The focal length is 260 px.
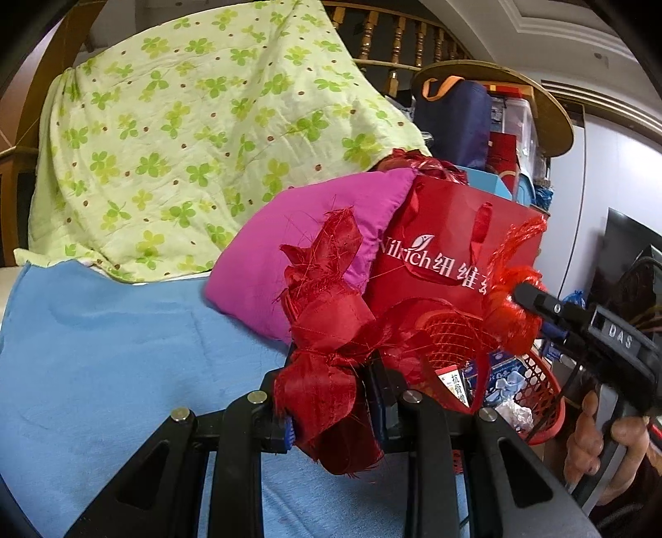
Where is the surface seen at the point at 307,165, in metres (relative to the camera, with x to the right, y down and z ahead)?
(-0.066, -0.343, 0.676)

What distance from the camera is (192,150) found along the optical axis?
73.7 centimetres

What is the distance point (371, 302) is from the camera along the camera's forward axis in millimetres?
483

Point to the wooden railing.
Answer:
[396, 37]

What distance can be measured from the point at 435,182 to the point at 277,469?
0.50 metres

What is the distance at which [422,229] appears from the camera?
43.1 cm

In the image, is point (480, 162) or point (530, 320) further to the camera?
point (480, 162)

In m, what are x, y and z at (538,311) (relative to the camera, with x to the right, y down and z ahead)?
(0.150, 0.019, 0.138)

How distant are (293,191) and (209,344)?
37.3cm

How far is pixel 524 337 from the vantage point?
14.4 centimetres

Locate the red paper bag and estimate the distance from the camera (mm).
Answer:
(450, 248), 394 mm

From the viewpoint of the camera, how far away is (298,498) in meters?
0.19

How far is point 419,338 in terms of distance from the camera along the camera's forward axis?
0.383 ft

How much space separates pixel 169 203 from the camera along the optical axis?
72.2 centimetres

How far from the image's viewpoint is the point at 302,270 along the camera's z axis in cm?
12.1

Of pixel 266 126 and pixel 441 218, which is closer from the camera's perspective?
pixel 441 218

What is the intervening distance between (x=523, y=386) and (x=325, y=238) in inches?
14.70

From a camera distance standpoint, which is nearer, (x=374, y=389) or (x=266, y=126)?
(x=374, y=389)

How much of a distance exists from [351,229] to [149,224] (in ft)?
2.69

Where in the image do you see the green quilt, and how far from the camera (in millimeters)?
(186, 137), 706 millimeters
